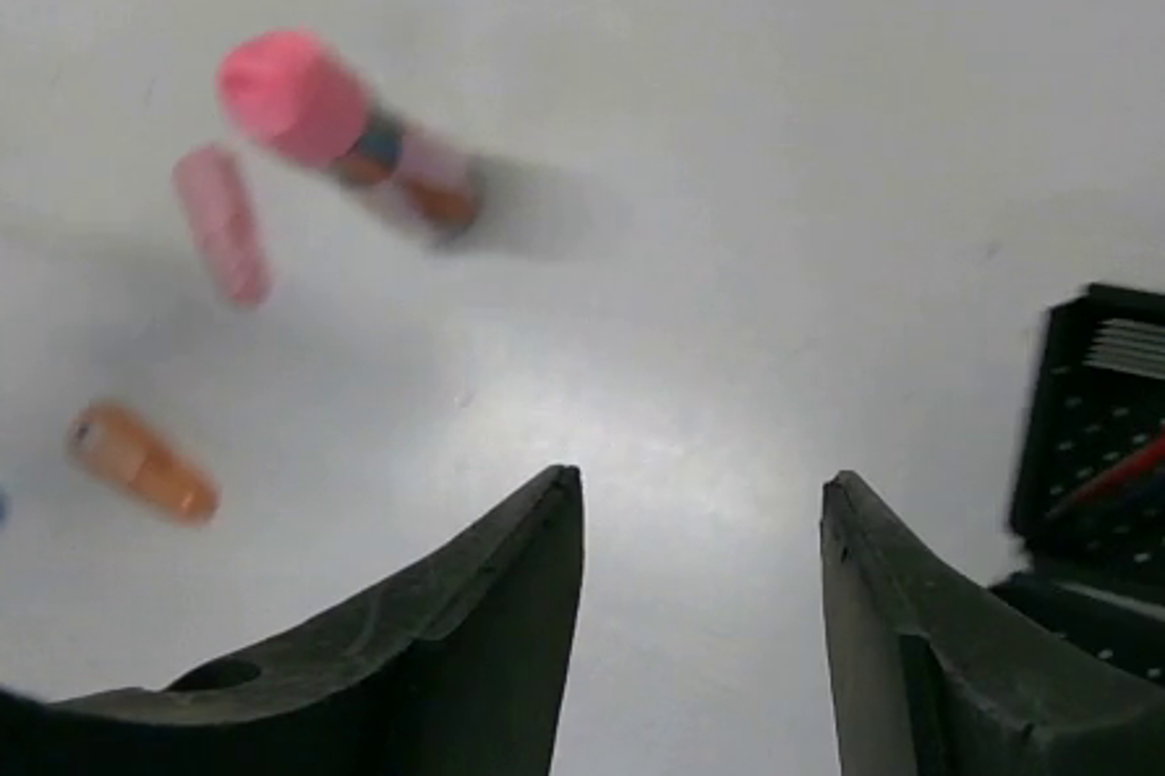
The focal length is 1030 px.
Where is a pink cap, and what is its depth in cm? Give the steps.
Pixel: (288, 92)
Edge pixels: (253, 137), (332, 57)
Apparent size = √((332 - 253)² + (137 - 57)²) = 112 px
Real size ≈ 3.9 cm
Distance from the camera = focal length × real size / apparent size = 1030 × 3.9 / 112 = 35.9 cm
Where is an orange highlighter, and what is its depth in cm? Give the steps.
Pixel: (116, 445)
Edge pixels: (125, 492), (164, 440)
Apparent size = √((164 - 125)² + (492 - 440)²) = 65 px
Real size ≈ 2.9 cm
Distance from the camera = focal length × real size / apparent size = 1030 × 2.9 / 65 = 46.0 cm
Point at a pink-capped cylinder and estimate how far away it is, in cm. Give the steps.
Pixel: (212, 194)
Edge pixels: (195, 237), (254, 217)
Apparent size = √((254 - 195)² + (237 - 217)²) = 62 px
Real size ≈ 3.0 cm
Distance from the camera = focal length × real size / apparent size = 1030 × 3.0 / 62 = 49.8 cm
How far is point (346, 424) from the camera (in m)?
0.463
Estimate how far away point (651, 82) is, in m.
0.462
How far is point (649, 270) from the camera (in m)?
0.444
